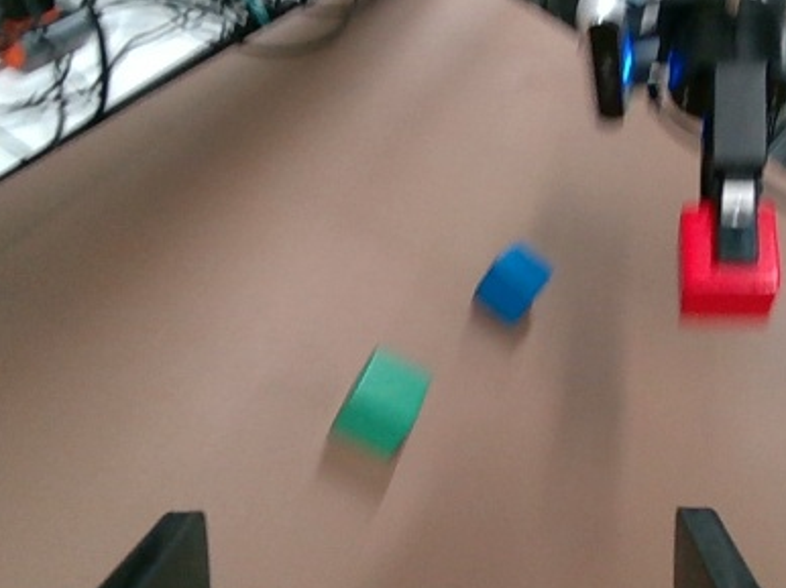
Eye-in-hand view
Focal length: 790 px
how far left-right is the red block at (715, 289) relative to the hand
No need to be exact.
About 13 centimetres right.
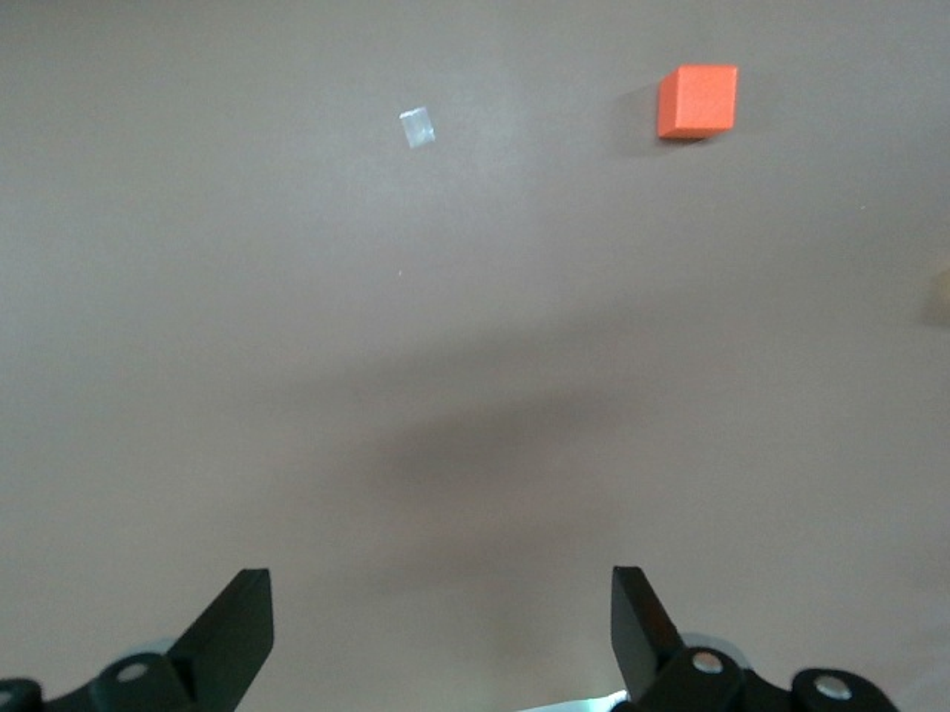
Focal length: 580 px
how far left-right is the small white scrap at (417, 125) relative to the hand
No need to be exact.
About 5 centimetres left.
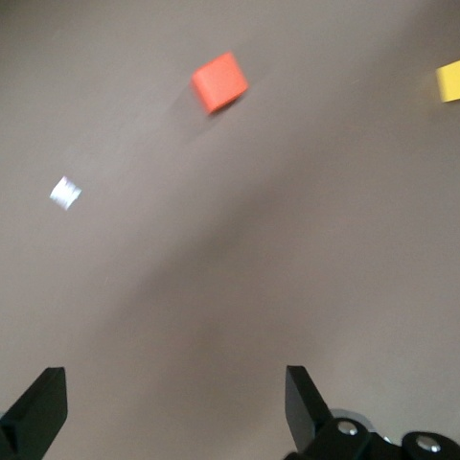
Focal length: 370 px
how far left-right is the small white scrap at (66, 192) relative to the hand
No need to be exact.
About 17 centimetres left.
